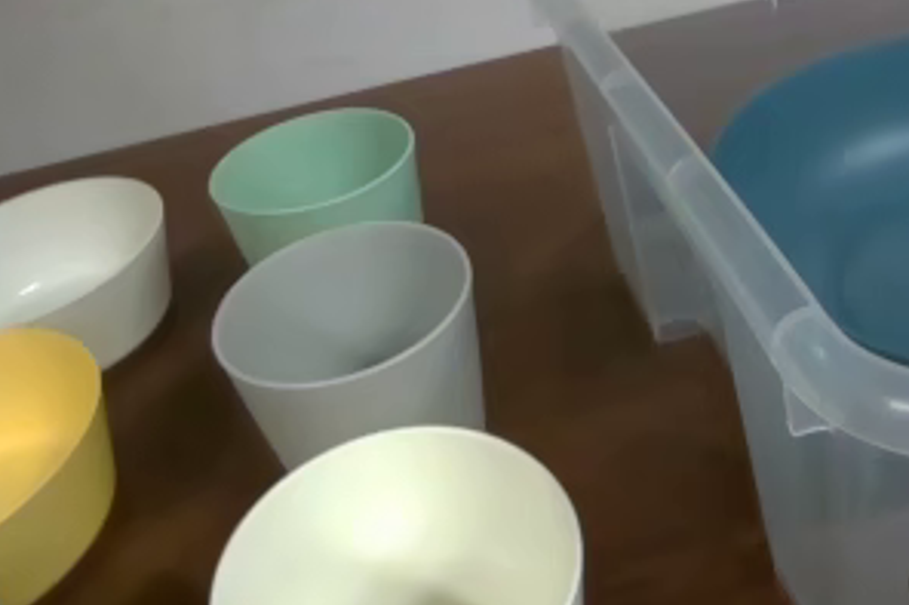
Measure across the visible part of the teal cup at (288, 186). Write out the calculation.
Physical span ≈ 7.5 cm
Edges: (220, 205), (413, 154)
Span in pixels = sqrt((413 - 220)^2 + (205 - 154)^2) = 200 px
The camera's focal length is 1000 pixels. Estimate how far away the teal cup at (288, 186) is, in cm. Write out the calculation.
Distance from the camera = focal length * physical span / span in pixels = 1000 * 7.5 / 200 = 37.5 cm
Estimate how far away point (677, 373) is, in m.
0.35
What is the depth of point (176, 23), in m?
0.60
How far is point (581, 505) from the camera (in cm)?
31.3
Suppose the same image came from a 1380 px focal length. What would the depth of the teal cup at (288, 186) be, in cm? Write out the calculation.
Distance from the camera = focal length * physical span / span in pixels = 1380 * 7.5 / 200 = 51.8 cm
